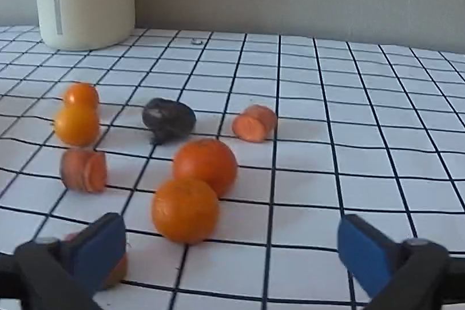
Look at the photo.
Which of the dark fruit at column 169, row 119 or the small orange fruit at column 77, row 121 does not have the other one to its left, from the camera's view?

The small orange fruit.

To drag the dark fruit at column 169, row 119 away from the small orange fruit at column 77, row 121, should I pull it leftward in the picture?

No.

